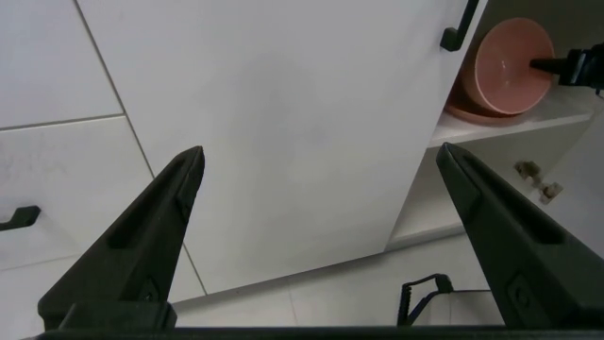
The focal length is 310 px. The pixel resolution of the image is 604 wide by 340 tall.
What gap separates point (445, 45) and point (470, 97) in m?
0.243

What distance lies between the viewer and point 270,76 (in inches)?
12.58

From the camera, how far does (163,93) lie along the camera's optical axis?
0.300 meters

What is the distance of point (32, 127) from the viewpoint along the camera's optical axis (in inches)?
11.61

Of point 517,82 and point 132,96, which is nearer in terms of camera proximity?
point 132,96

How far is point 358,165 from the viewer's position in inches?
18.05

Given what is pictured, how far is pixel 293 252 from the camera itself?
57.2 centimetres

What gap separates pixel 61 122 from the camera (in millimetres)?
298

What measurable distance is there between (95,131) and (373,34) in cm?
29.8

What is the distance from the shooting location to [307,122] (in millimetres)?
373

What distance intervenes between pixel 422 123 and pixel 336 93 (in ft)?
0.507

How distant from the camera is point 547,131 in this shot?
0.657 meters

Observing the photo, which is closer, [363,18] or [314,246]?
[363,18]

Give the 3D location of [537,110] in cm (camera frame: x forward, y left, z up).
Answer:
(57.5, -43.8, 11.8)

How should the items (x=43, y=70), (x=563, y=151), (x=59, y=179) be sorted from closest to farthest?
(x=43, y=70) → (x=59, y=179) → (x=563, y=151)

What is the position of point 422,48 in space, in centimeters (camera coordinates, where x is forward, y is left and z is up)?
(35.0, -13.6, 14.2)

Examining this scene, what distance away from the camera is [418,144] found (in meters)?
0.470

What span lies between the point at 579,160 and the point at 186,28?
74.6 cm

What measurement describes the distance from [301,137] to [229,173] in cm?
10.1

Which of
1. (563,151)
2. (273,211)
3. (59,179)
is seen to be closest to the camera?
(59,179)

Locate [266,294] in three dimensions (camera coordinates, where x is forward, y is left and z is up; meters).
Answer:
(0.709, 0.081, -0.274)

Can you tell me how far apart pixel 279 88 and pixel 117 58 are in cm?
15.1

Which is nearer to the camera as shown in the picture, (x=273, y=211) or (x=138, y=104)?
(x=138, y=104)
